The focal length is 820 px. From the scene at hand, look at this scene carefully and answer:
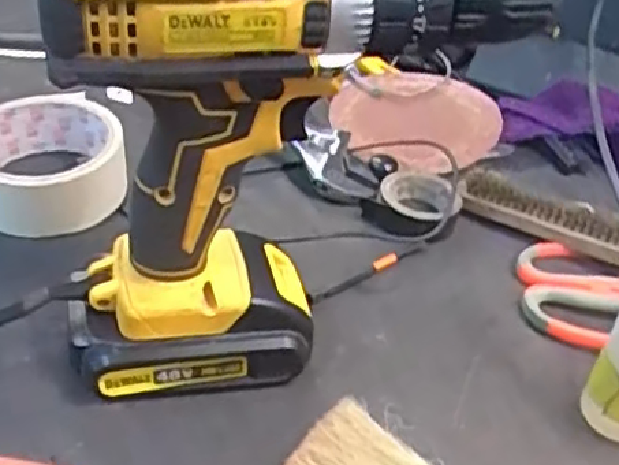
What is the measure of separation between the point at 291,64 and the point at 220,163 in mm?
56

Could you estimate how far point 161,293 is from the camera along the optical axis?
35.5 cm

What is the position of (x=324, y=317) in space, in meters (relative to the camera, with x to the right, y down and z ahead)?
(0.008, 0.045, 0.430)

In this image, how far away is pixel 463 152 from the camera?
539 millimetres

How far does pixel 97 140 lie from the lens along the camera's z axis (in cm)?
49.0

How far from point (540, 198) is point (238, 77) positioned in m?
0.26

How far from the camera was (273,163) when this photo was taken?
532 mm

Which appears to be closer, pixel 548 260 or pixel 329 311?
pixel 329 311

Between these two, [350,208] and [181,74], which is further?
[350,208]

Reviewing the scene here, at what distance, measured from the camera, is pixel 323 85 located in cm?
30.8

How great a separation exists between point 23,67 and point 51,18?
36.6 cm

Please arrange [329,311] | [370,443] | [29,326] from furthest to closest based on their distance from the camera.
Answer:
[329,311] > [29,326] > [370,443]

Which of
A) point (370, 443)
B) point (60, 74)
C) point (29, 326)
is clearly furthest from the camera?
point (29, 326)

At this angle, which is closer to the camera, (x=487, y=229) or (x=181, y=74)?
(x=181, y=74)

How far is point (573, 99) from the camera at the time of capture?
58.0 cm

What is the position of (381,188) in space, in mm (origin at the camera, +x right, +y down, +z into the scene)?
(44, -27, 504)

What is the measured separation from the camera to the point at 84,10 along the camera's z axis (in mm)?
260

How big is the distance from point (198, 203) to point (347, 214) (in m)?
0.19

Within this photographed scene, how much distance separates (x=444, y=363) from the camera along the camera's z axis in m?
0.41

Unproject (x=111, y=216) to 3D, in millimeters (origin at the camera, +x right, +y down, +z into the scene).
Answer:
(-112, -9, 455)

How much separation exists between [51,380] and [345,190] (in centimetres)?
22.0

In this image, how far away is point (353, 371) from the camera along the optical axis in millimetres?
405

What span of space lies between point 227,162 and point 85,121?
19.2cm
